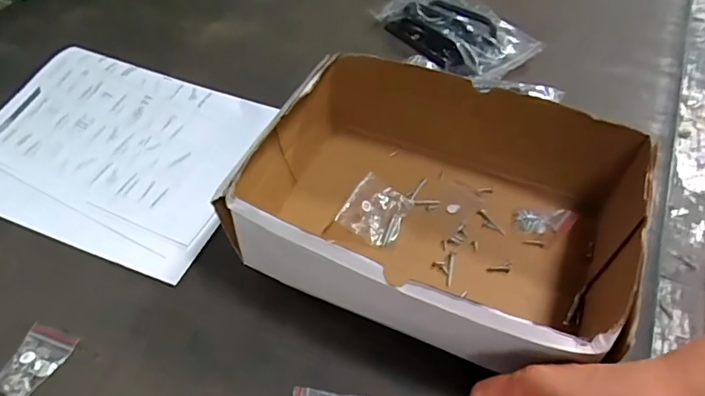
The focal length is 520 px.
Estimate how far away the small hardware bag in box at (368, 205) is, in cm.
47.6
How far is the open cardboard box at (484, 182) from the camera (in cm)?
43.3
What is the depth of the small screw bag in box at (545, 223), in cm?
47.4
